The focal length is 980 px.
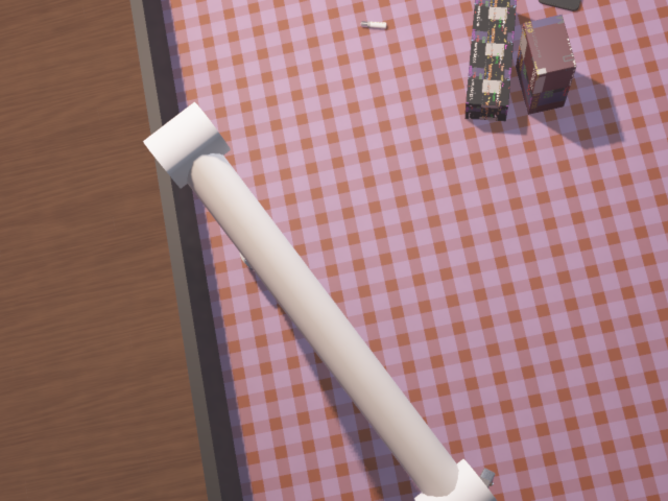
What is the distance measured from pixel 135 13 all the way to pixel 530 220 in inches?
29.16

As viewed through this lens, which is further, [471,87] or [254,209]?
[471,87]

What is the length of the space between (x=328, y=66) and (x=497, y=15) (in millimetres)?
305

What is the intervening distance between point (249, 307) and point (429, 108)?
46.1 centimetres

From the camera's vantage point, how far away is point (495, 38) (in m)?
1.636

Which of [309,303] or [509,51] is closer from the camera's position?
[309,303]

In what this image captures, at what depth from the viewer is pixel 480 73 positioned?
1625mm

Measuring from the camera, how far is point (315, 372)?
5.276 ft

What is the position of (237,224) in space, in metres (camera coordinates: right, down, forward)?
(-0.097, -0.026, 0.985)

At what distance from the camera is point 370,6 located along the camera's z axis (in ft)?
5.743

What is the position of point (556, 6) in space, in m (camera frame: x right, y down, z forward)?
(0.388, -0.424, 1.707)

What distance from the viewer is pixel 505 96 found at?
161.1 cm

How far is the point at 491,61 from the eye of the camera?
1.628 m

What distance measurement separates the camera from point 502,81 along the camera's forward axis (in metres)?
1.617

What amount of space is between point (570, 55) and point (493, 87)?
0.490ft

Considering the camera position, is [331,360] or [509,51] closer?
[331,360]

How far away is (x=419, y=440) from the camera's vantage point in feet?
3.257

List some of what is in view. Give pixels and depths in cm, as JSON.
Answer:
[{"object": "box", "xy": [491, 60], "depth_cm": 162.8}]
